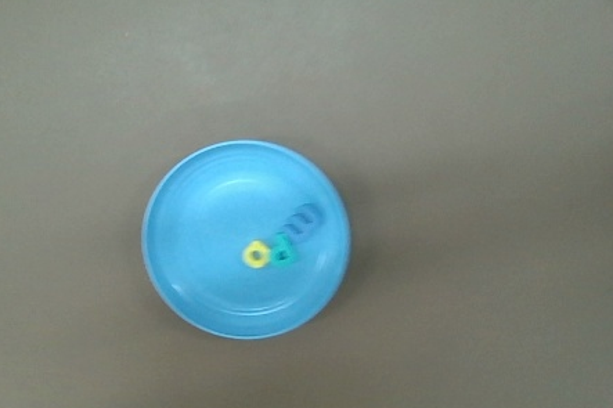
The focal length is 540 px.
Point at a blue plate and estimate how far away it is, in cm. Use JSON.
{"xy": [246, 230], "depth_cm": 53.6}
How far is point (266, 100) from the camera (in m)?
0.51
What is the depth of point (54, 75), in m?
0.51
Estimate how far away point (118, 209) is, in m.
0.54
